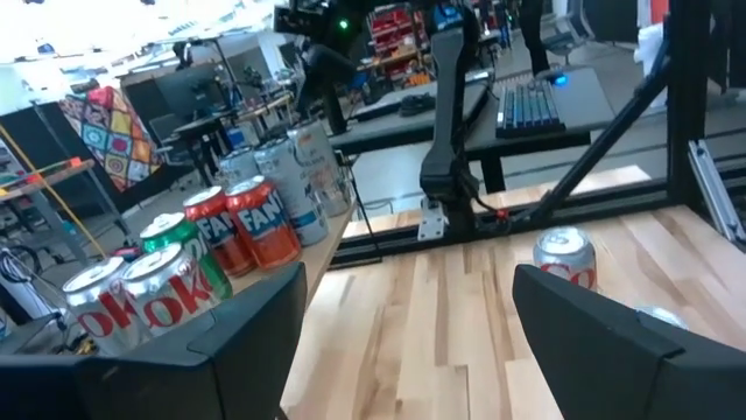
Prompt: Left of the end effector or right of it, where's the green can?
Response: left

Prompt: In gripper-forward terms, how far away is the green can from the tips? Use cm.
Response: 30.1 centimeters

